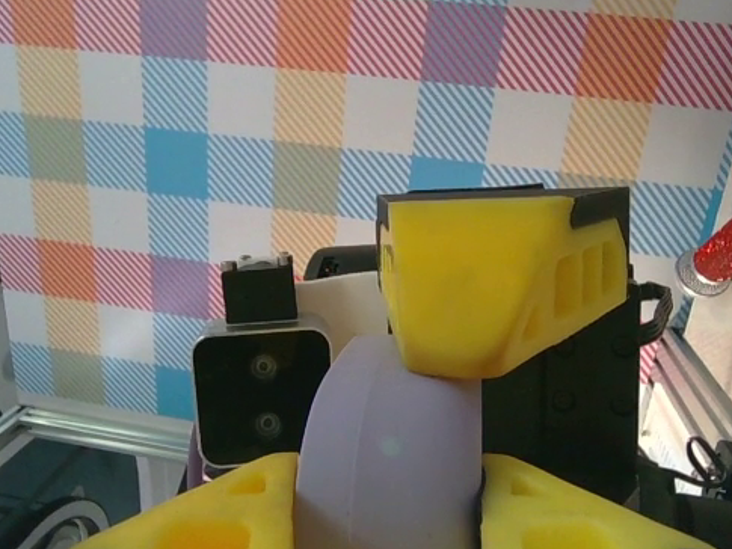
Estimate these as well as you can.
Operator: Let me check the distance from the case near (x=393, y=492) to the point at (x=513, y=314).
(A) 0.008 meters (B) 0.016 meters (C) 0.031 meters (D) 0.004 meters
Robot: C
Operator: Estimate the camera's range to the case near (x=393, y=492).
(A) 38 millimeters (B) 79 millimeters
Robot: B
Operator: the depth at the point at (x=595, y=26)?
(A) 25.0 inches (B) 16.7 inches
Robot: A
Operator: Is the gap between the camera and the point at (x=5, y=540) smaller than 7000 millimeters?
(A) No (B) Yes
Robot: B
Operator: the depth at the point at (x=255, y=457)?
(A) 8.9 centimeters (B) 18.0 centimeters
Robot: B
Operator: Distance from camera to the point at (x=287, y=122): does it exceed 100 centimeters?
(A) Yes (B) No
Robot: B
